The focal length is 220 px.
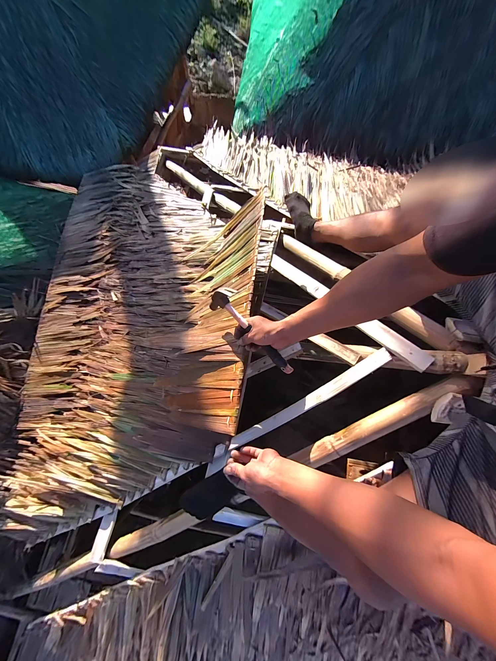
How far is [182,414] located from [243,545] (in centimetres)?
43.2

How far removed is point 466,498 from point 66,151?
303.8 centimetres

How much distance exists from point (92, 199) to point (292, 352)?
2014mm

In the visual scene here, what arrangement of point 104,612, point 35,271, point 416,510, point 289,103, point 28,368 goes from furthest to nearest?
point 289,103 > point 35,271 > point 28,368 > point 104,612 > point 416,510

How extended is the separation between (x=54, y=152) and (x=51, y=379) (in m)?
1.992

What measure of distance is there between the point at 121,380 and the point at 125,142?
7.750 feet

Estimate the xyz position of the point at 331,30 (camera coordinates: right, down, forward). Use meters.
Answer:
(0.636, -2.282, 1.694)

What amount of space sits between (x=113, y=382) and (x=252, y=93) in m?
2.661

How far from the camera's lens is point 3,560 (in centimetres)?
114.4

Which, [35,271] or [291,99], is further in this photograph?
[291,99]

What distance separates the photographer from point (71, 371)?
124.9 cm

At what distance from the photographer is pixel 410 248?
0.951ft

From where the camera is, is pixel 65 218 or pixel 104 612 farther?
pixel 65 218

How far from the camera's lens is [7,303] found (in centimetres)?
142.3

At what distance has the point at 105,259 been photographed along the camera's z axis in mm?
1419

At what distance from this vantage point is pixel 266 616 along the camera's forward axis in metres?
0.688

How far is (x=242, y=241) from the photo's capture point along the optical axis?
735mm

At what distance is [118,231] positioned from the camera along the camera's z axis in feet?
4.668

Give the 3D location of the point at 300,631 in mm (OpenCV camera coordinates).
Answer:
(171, 980, 727)

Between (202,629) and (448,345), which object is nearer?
(448,345)

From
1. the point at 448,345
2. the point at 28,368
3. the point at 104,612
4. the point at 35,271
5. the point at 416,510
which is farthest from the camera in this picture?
the point at 35,271

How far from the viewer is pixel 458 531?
0.236m

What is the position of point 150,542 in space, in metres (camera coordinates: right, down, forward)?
(-0.343, 0.744, 0.785)
